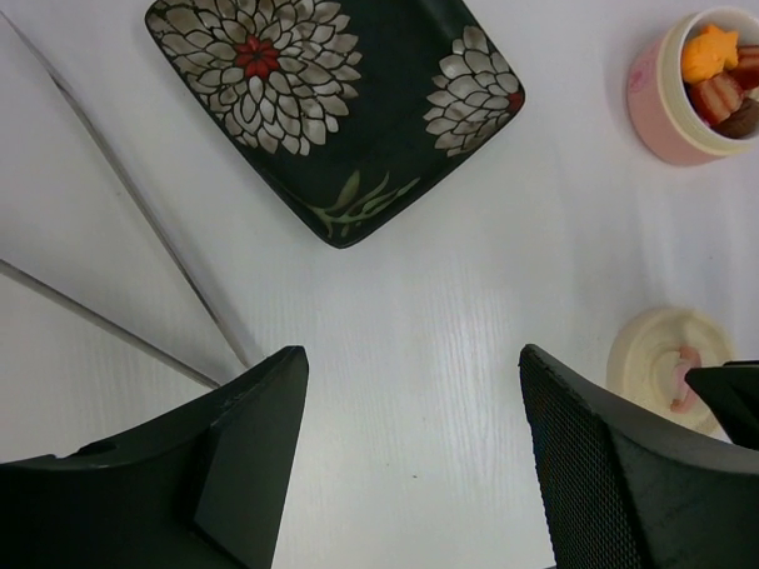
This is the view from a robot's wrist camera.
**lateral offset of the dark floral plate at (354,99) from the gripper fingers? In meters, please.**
0.040 m to the left

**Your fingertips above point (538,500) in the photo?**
yes

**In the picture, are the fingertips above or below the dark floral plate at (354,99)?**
below

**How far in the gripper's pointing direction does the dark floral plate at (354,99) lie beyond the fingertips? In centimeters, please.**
24.3 cm

